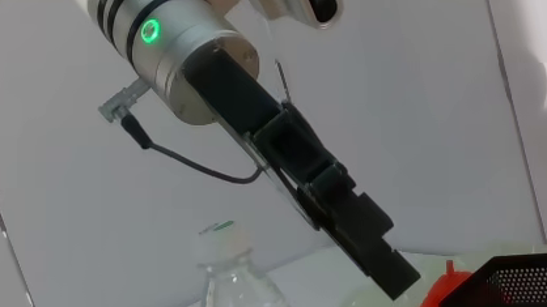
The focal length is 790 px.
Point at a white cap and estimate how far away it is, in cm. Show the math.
Position in the image: (223, 241)
Endpoints: (196, 249), (246, 235)
Span in pixels = sqrt((246 - 196)**2 + (249 - 235)**2) = 52 px
Real span ~ 3.0 cm
Depth = focal length * real span / span in pixels = 790 * 3.0 / 52 = 45.6 cm
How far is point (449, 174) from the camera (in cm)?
86.8
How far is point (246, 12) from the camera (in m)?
1.057
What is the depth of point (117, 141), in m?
0.990
